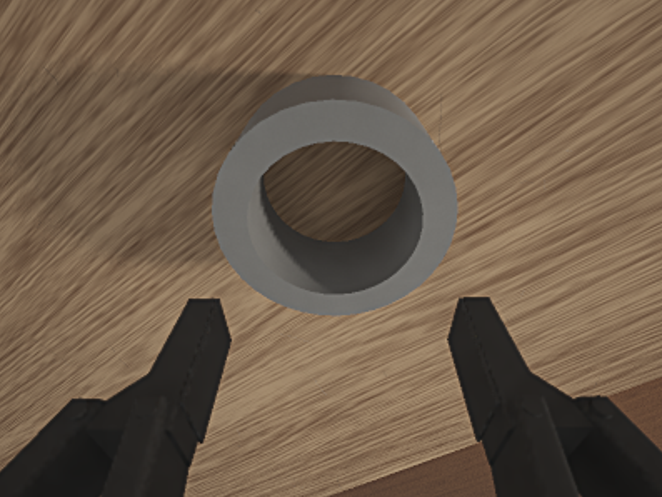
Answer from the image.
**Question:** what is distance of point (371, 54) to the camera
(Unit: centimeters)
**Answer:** 16.8

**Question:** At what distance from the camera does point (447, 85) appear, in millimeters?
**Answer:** 175

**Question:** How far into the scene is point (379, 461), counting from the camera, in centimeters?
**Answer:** 37.3

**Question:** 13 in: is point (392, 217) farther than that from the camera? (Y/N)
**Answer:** N.

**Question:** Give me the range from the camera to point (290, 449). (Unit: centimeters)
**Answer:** 35.9

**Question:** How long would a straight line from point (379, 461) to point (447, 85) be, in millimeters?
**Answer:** 355

